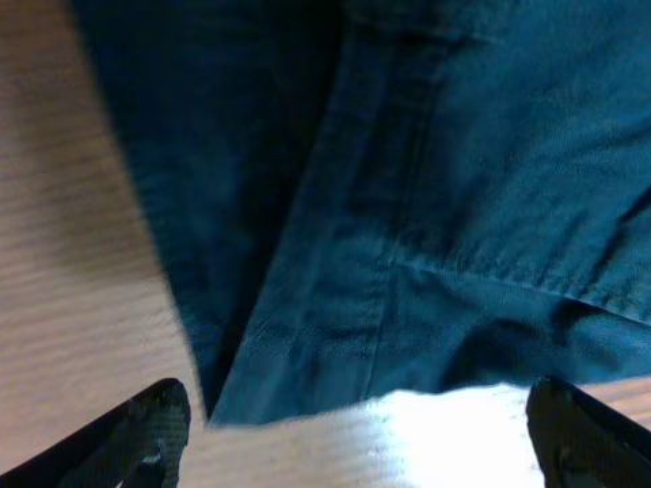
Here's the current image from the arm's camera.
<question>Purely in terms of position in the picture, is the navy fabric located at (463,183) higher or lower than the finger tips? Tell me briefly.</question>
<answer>The navy fabric located at (463,183) is higher in the picture.</answer>
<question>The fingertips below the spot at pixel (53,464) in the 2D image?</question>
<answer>No.</answer>
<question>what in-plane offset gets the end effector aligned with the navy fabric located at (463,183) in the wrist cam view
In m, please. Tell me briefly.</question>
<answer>About 0.029 m to the right and 0.033 m up.</answer>
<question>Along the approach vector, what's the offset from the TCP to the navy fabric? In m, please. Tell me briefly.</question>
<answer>Estimated 0.047 m.</answer>
